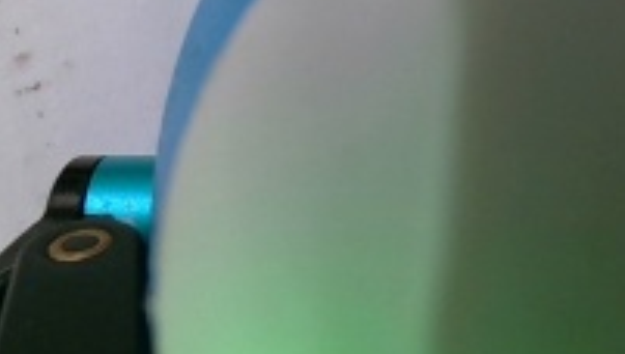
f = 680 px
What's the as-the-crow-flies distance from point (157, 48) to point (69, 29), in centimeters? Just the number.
2.9

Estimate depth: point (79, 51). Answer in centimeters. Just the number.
22.5

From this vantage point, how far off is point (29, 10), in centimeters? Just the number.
22.7

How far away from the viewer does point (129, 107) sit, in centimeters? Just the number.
22.3

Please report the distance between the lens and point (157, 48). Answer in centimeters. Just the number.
22.3

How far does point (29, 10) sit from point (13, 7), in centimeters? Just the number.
0.5

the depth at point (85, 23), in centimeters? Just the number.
22.5

